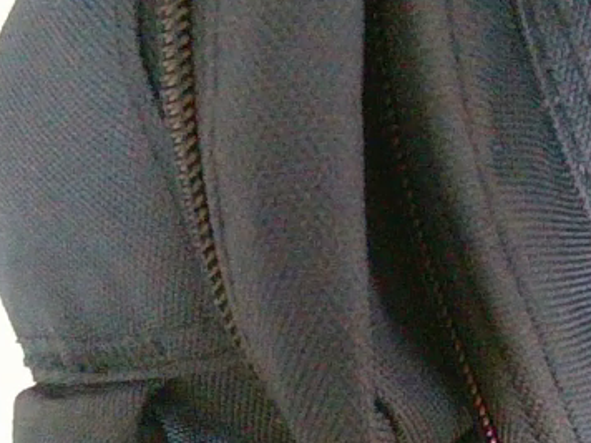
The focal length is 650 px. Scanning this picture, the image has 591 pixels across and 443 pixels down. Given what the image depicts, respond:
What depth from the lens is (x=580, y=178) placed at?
0.107m

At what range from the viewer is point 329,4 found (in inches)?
2.98

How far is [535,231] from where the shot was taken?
0.101 m

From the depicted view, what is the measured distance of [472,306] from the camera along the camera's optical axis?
9.7cm

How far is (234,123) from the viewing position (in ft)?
0.251

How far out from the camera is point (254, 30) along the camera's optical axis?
0.076 metres

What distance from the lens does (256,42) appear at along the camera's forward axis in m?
0.075

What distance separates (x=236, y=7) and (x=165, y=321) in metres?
0.043

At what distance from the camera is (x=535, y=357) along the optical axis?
0.324 feet

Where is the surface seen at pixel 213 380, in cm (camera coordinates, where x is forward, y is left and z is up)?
(9.2, 1.2, -2.3)

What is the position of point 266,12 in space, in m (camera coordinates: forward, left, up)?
(0.075, 0.003, 0.024)

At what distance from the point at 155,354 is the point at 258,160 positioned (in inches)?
1.40

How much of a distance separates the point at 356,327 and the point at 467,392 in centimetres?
3.6

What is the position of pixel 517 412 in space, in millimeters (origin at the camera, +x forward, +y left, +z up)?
(98, -35, -30)

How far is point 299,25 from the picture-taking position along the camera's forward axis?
0.075 meters

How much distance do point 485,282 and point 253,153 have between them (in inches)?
1.69

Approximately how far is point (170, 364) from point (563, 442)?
0.212ft
